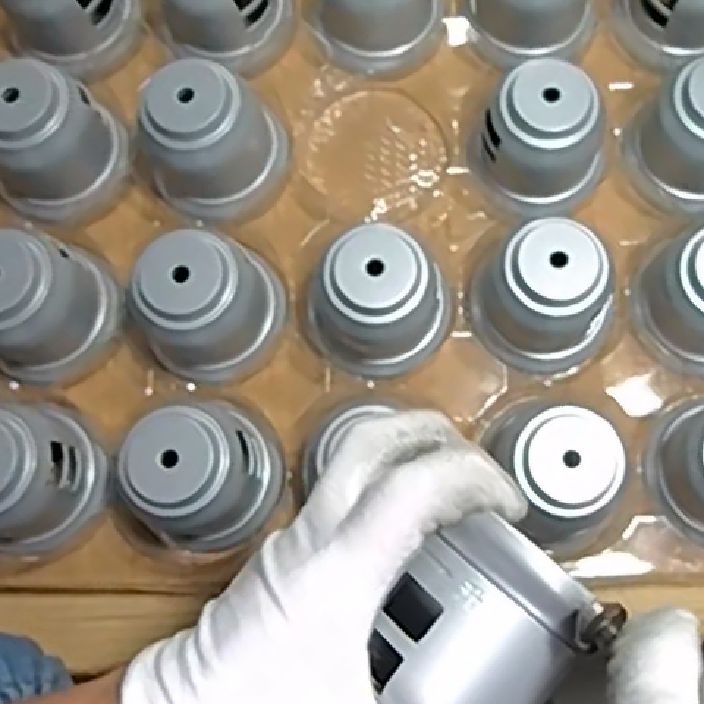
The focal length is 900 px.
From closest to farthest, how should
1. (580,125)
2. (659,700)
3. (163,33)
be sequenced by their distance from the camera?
(659,700) < (580,125) < (163,33)

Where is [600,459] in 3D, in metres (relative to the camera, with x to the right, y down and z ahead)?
(0.132, 0.057, 0.469)

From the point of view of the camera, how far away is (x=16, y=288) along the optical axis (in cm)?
52.4

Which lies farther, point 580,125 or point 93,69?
point 93,69

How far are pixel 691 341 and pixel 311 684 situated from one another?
1.229 ft

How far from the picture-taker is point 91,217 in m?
0.609

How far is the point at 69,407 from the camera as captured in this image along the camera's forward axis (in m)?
0.578

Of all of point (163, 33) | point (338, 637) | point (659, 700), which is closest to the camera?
point (659, 700)

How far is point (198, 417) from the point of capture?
0.504m

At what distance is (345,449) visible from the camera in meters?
0.294

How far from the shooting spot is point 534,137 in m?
0.523

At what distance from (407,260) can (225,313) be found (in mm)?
108

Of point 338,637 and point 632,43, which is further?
point 632,43

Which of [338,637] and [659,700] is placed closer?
[659,700]

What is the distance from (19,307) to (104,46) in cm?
20.4

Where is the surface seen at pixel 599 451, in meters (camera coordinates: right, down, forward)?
(0.132, 0.053, 0.470)

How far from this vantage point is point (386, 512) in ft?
0.845

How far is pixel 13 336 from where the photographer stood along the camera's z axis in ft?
1.740

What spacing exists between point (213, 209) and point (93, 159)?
0.293 feet

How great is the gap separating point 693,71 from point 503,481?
360 mm

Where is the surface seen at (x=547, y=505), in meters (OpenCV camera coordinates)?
(0.105, 0.082, 0.473)

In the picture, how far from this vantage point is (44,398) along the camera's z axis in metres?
0.573

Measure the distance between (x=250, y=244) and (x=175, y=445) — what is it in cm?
16.4
